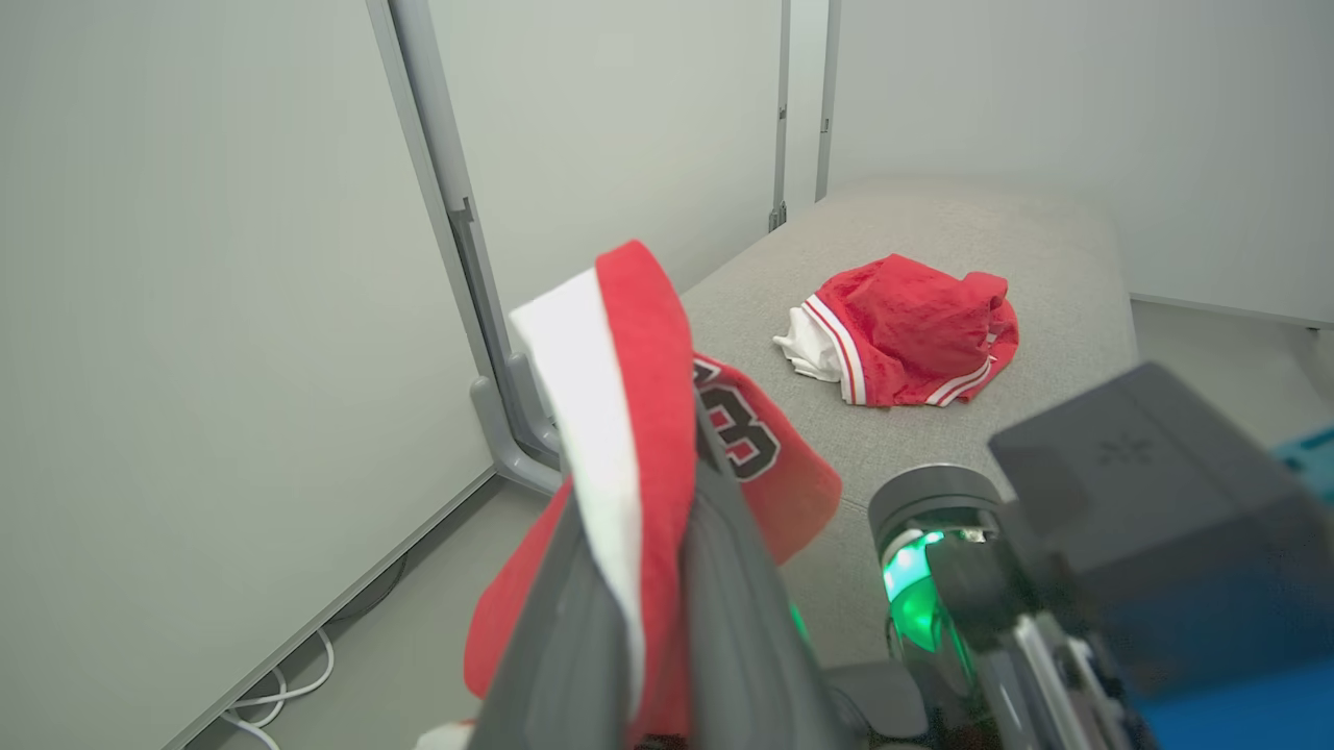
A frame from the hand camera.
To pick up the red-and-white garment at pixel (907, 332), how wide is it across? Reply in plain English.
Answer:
I'd say 143 mm.
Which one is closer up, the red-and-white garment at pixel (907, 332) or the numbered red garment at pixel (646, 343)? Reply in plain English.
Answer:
Should be the numbered red garment.
